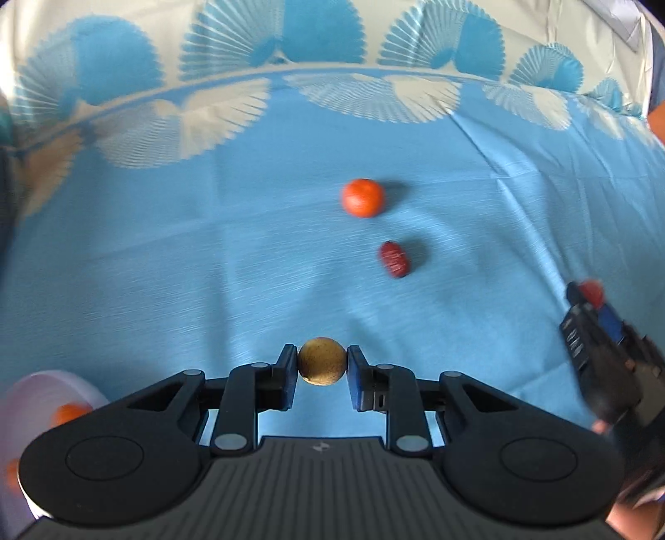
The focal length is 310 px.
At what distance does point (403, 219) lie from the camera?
272mm

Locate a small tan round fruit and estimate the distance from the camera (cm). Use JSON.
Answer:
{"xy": [322, 360], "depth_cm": 13.1}

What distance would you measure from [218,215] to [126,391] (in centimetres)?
17.6

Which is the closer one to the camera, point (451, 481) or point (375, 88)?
point (451, 481)

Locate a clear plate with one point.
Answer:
(25, 398)

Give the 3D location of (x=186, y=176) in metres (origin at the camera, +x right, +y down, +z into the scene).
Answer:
(-0.147, -0.109, 0.297)

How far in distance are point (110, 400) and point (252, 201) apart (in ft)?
0.721

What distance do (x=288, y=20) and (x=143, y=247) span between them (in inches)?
13.71

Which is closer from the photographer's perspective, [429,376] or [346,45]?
[429,376]

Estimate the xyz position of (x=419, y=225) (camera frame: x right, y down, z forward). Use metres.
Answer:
(0.086, -0.047, 0.270)

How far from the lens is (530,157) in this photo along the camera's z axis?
326mm

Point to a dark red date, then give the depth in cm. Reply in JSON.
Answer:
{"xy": [394, 259], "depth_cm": 23.9}

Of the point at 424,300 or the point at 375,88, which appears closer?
the point at 424,300

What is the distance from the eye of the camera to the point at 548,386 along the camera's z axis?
0.199 metres

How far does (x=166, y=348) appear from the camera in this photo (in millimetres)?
216

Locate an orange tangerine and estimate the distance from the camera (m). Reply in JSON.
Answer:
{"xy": [363, 197], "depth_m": 0.258}

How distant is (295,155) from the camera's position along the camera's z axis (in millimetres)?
310

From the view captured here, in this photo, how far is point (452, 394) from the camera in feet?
0.263

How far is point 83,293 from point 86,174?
7.32 inches

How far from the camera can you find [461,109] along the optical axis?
36.6 cm

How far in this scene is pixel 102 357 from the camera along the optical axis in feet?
0.679
